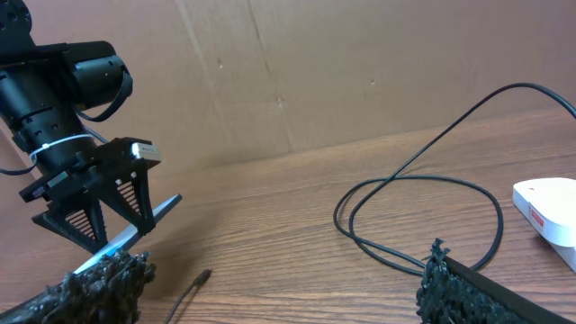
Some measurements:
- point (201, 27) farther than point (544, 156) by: 182 millimeters
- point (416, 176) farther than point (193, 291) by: 76 millimeters
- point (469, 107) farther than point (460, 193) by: 164 millimeters
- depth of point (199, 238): 466 millimeters
